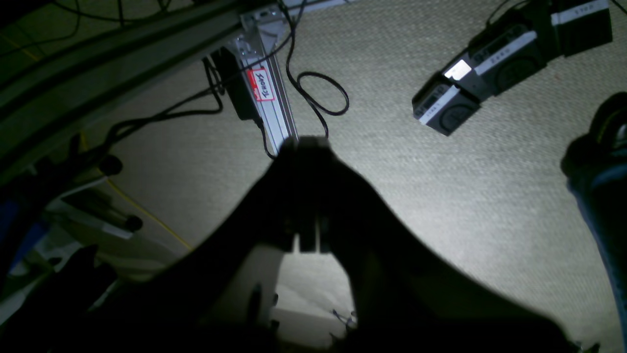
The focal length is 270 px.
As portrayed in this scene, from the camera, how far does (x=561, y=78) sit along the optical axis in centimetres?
60.2

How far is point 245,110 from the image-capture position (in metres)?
0.64

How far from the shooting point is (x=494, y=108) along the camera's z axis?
67.4 cm

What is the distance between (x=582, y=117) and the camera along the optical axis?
2.106 feet

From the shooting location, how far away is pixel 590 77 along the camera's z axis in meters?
0.59

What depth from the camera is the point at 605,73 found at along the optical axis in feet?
1.90

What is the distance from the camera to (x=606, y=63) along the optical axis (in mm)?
570

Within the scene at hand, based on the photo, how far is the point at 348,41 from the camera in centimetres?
65.6
